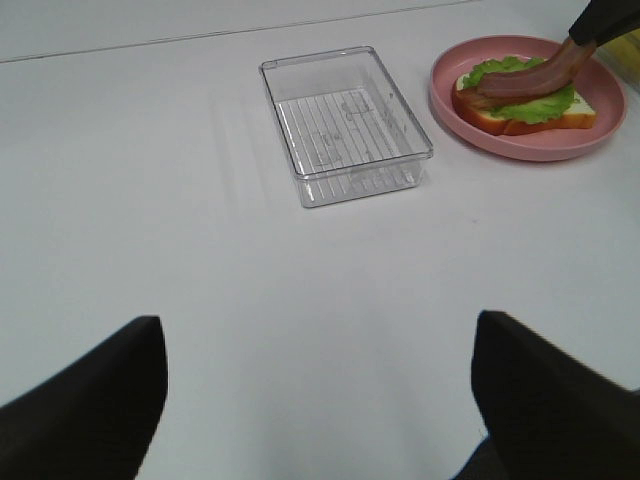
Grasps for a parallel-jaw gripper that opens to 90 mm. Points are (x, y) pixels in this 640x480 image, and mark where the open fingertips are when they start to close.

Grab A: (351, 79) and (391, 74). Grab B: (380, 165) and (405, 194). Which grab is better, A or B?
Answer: B

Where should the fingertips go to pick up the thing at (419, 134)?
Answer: [[373, 119], [415, 112]]

